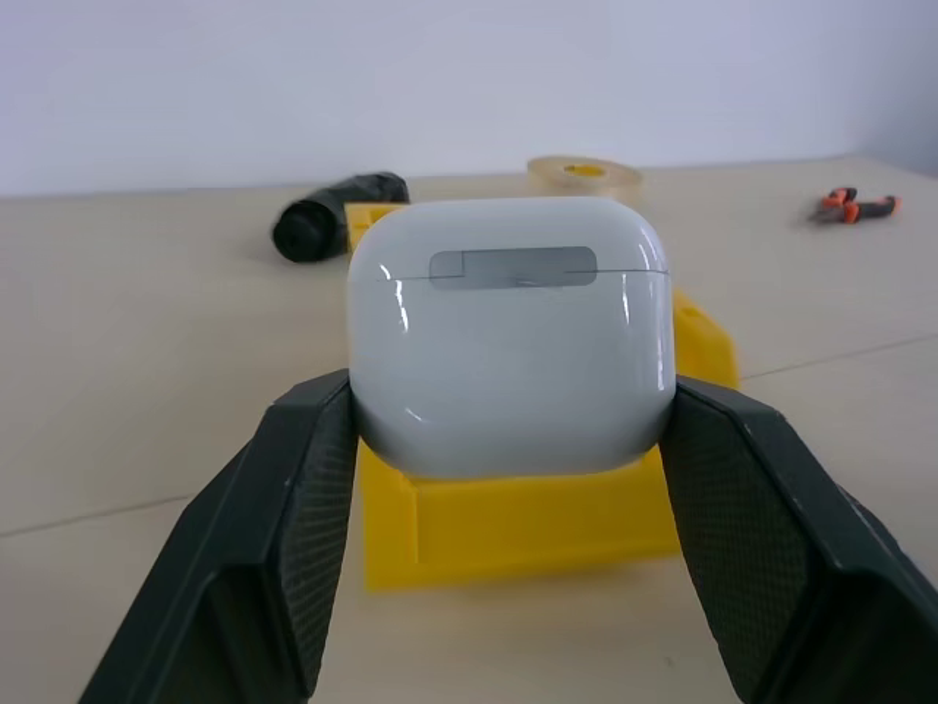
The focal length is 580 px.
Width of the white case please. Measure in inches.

2.0 in

